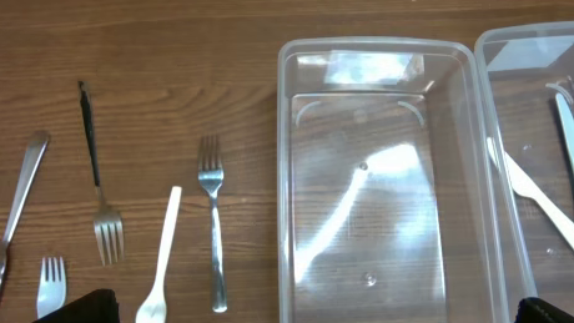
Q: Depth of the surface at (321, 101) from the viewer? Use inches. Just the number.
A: 18.2
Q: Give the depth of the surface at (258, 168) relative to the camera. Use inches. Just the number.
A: 17.4
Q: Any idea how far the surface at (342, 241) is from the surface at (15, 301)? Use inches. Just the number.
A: 12.8
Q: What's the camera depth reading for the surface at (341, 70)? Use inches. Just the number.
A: 16.3
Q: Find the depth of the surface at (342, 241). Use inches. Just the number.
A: 16.7
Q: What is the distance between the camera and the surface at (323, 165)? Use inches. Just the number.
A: 17.5
